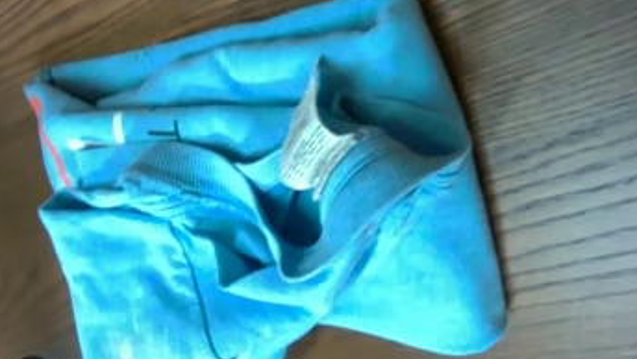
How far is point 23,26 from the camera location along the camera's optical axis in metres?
0.31

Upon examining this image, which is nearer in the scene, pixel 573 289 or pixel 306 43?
pixel 306 43

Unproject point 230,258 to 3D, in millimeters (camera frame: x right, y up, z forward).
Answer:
(-33, -30, 233)

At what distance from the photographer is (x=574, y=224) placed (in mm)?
225

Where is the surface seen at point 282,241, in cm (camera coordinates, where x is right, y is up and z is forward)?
(-1.3, -2.2, 22.0)

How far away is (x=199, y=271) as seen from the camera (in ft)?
0.80

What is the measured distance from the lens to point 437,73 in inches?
7.85

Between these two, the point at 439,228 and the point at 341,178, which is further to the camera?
the point at 439,228

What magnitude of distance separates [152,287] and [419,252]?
4.28 inches

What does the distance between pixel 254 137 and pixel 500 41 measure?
95mm

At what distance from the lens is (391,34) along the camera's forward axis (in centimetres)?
19.0

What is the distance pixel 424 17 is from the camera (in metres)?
0.21

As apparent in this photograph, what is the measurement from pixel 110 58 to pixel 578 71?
20.5 centimetres

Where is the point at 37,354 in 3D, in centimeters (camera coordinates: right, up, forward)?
(-23.6, -14.7, 51.6)

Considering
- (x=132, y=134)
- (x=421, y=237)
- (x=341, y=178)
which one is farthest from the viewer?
(x=132, y=134)

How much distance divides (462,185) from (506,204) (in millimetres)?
30

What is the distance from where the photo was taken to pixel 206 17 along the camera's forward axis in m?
0.25

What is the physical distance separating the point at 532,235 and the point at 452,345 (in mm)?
56

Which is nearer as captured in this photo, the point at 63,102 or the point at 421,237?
the point at 421,237

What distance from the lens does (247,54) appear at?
22.6cm

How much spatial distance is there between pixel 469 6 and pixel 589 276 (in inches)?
4.63

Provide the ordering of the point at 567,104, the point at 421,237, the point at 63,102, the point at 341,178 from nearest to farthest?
the point at 341,178 < the point at 567,104 < the point at 421,237 < the point at 63,102

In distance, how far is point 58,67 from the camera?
30.1 cm
